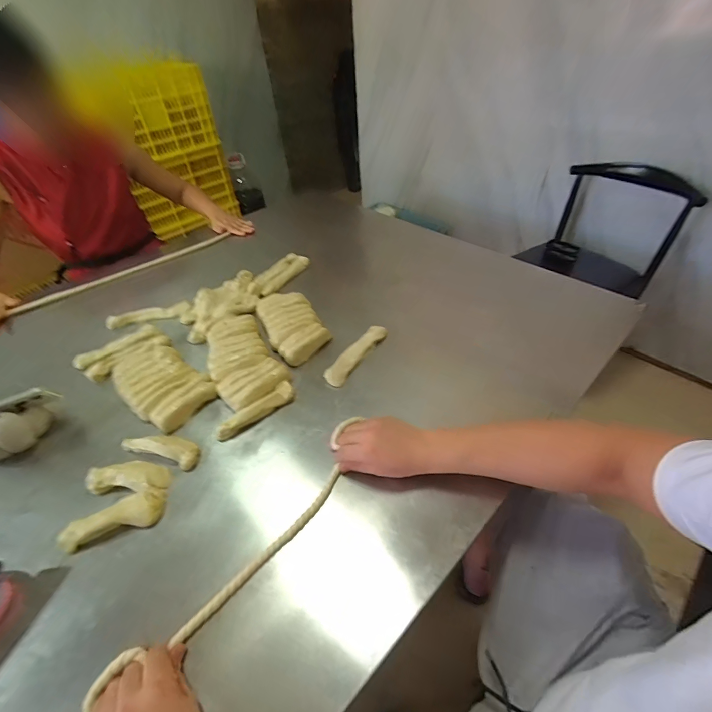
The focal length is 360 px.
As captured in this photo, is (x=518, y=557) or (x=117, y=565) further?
(x=518, y=557)

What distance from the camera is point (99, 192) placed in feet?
3.73

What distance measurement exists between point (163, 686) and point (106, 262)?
51.59 inches

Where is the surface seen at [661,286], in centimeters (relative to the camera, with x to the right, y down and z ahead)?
(98.0, -22.3, 114.8)

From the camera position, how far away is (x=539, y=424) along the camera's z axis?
1.509 ft

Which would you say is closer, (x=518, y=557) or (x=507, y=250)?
(x=518, y=557)

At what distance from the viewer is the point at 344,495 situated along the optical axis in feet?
1.72

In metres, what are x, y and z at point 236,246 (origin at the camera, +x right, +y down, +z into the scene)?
(-0.403, -0.367, 1.199)

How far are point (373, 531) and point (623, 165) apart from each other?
1176 millimetres

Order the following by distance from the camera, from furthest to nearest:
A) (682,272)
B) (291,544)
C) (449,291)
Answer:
(682,272) → (449,291) → (291,544)

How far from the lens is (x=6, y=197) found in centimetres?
103.4

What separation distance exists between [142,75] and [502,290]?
6.058ft

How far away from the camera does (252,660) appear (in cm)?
40.7

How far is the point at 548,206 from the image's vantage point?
1.23m

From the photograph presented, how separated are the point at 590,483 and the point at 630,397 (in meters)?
1.05

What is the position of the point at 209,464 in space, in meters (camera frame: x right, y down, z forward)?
(-0.235, 0.174, 0.570)

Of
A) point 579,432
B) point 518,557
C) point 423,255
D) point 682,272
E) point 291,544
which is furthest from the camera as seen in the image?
point 682,272

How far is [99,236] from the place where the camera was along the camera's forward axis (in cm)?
120.0

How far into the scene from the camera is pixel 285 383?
67.2 centimetres

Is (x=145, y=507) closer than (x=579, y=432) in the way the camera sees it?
No

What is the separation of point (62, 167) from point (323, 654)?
54.23 inches

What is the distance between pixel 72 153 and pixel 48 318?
1.615 ft

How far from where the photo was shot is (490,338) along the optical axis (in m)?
0.89
